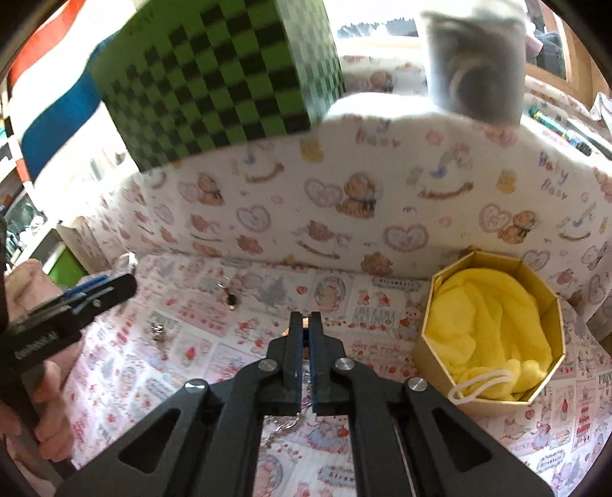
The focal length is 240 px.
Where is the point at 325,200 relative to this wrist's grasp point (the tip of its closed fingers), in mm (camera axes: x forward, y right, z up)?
(38, 14, 79)

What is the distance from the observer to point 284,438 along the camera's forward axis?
0.127 metres

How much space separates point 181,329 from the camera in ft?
0.674

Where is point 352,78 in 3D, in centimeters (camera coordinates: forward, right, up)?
(17.5, 4.6, 17.3)

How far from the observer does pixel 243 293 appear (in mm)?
228

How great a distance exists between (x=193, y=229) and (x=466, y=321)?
0.923 feet

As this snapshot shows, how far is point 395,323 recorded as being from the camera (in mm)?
173

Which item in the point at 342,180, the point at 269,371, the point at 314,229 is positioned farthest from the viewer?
the point at 314,229

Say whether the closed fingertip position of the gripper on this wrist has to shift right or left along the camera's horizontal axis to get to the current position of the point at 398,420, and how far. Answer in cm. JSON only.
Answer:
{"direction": "right", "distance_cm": 3.1}

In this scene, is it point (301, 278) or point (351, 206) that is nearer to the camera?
point (351, 206)

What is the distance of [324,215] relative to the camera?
179 mm

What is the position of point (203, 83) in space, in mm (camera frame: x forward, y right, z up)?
(97, -57, 100)

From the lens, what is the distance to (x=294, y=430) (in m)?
0.131

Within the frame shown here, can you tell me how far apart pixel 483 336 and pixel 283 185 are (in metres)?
0.189

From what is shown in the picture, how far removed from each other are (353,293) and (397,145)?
12.9 centimetres

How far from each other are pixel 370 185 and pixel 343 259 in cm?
8.1

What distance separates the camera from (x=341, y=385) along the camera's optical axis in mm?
72

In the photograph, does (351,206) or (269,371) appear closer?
(269,371)

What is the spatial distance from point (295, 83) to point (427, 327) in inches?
6.40

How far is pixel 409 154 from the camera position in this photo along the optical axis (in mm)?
121

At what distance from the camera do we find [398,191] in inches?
5.61

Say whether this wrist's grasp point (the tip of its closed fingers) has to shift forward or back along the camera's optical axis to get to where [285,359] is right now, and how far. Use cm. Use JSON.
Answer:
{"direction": "back", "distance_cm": 4.6}

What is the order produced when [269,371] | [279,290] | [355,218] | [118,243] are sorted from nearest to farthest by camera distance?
[269,371]
[355,218]
[279,290]
[118,243]

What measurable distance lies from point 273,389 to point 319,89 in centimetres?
15.8

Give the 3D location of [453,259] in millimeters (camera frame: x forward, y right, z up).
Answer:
(165, 123, -2)

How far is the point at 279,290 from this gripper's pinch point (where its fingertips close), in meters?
0.095
